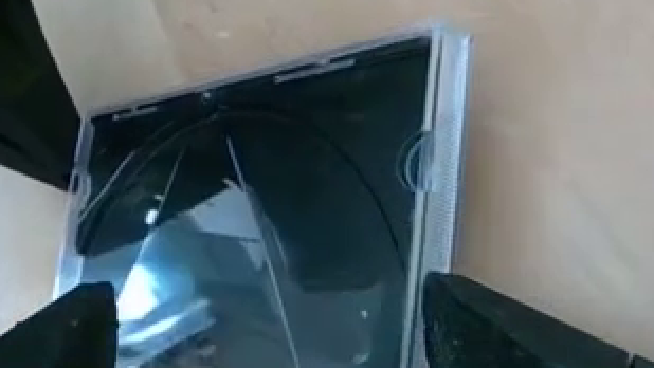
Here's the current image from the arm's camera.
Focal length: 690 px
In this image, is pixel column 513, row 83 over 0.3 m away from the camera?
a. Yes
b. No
b.
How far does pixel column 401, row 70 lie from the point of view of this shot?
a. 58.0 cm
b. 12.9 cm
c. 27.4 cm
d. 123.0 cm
b.
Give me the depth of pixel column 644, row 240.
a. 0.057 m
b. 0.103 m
b.
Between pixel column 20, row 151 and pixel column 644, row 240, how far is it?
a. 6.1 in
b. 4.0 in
a.
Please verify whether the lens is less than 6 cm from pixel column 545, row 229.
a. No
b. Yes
a.
